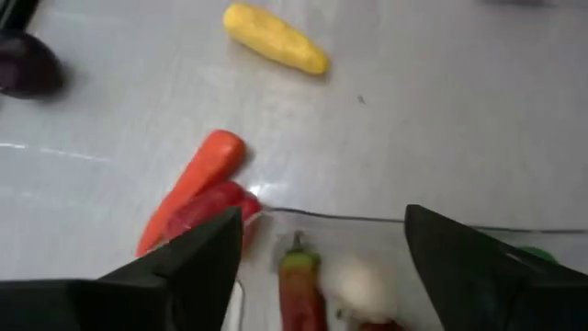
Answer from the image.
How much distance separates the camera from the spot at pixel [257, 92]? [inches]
That's 12.8 inches.
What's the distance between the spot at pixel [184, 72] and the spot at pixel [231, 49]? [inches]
I get 2.4 inches.
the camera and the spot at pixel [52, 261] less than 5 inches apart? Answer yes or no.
No
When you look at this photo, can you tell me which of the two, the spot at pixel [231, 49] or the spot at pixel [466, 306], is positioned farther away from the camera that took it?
That would be the spot at pixel [231, 49].
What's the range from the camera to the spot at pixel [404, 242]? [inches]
11.3 inches, roughly.
